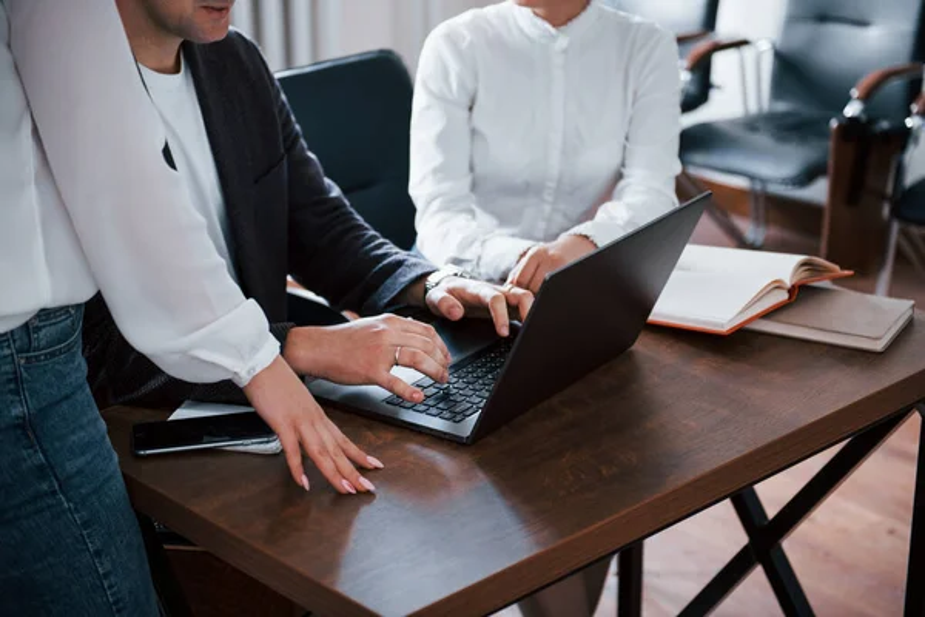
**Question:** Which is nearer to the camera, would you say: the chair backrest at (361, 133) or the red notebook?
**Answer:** The red notebook

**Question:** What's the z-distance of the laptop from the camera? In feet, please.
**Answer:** 6.1 feet

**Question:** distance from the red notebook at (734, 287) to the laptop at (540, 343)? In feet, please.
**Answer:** 1.4 feet

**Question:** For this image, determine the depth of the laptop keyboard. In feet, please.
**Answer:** 6.5 feet

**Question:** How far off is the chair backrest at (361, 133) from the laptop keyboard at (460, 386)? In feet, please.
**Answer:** 3.1 feet

